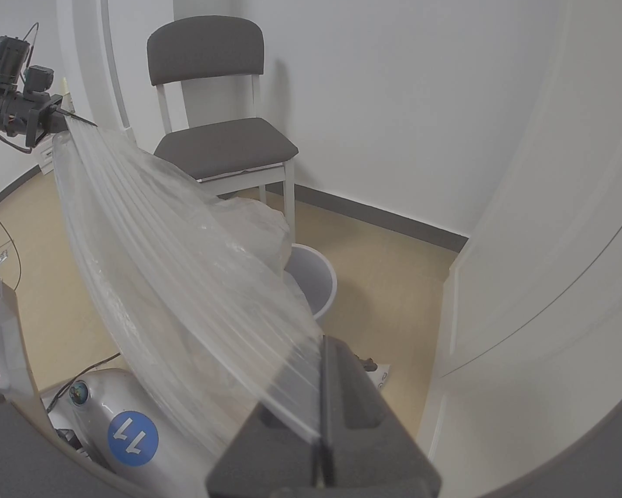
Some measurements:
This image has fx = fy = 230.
**Question:** How far does the spot at (246, 132) lie from the point of view of this shot?
**Answer:** Around 607 mm.

**Question:** How far away does the spot at (450, 381) sit from the point where this was shot?
**Answer:** Around 399 mm.

**Question:** Let me know the depth of the spot at (481, 262).
**Answer:** Around 451 mm.

**Question:** I want to know how far the spot at (382, 224) is from the camera.
**Answer:** Around 993 mm.

